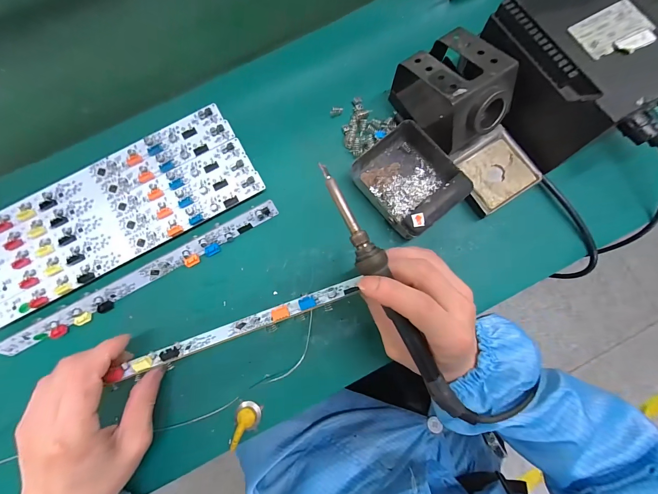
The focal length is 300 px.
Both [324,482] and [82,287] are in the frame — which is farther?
[324,482]

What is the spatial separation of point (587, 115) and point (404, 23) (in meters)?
0.208

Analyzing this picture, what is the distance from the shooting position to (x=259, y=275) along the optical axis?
11.84 inches

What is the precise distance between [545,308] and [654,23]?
951 mm

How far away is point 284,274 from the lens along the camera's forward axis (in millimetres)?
300

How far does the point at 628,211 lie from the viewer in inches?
12.28

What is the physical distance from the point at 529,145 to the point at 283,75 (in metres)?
0.259

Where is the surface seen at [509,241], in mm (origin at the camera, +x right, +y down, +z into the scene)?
(181, -5, 302)

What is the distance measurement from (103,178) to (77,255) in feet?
0.263

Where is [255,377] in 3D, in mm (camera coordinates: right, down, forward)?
(-70, 124, 287)

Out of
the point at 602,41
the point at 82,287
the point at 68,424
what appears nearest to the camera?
the point at 68,424

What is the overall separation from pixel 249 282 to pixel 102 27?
330 mm

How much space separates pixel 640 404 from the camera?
937 mm

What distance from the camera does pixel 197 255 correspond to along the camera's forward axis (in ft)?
0.980

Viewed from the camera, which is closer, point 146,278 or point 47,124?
point 146,278

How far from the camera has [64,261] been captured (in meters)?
0.293

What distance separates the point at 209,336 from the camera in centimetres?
25.1

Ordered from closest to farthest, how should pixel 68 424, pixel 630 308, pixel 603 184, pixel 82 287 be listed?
pixel 68 424 → pixel 82 287 → pixel 603 184 → pixel 630 308

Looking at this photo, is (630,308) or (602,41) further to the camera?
(630,308)

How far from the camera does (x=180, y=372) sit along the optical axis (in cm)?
28.7

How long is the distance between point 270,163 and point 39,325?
266 millimetres

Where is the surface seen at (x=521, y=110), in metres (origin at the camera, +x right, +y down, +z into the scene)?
(0.180, -0.128, 0.284)

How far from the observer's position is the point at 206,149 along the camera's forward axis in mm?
309
